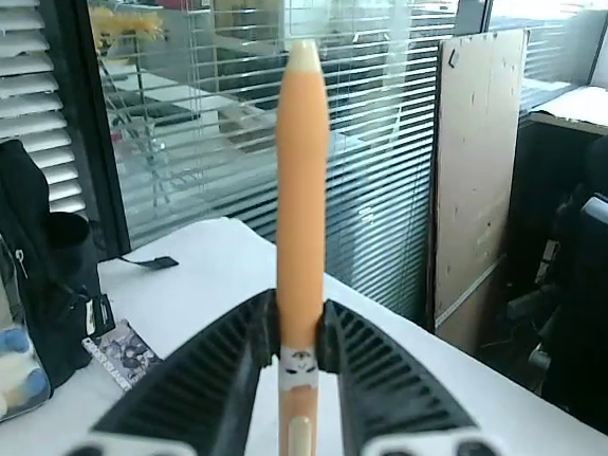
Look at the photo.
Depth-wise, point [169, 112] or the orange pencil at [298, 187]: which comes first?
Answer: That would be the orange pencil at [298, 187].
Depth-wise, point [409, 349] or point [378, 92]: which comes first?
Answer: That would be point [409, 349].
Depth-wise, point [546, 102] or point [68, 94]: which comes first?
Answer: That would be point [68, 94].
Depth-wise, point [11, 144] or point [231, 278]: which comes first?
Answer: That would be point [11, 144].
